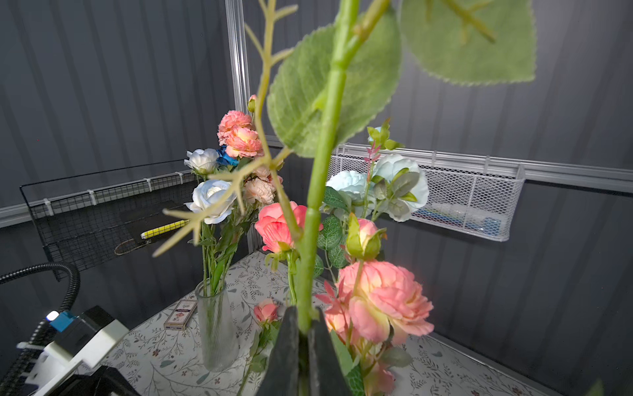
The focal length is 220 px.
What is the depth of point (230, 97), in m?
0.82
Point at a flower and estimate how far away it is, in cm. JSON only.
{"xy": [387, 300], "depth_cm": 16.0}
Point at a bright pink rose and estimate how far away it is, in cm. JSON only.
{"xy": [234, 120], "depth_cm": 45.8}
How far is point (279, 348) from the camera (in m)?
0.07
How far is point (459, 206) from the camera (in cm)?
45.8
